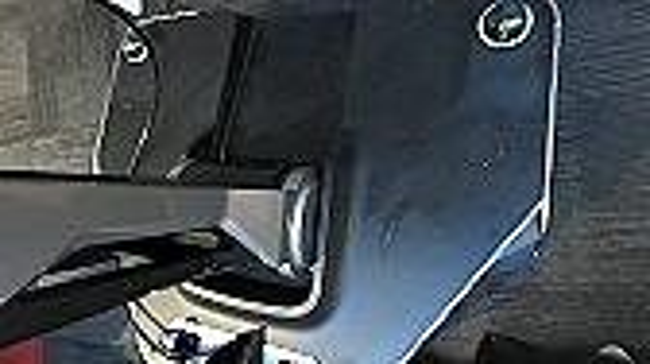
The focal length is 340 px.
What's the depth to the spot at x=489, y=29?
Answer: 38.2 cm
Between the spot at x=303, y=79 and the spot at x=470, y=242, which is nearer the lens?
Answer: the spot at x=470, y=242
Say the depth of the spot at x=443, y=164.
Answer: 38.6 cm
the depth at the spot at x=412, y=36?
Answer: 42.0 cm
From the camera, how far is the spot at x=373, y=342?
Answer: 38.0 cm
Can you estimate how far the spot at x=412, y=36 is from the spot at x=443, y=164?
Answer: 16.7 cm
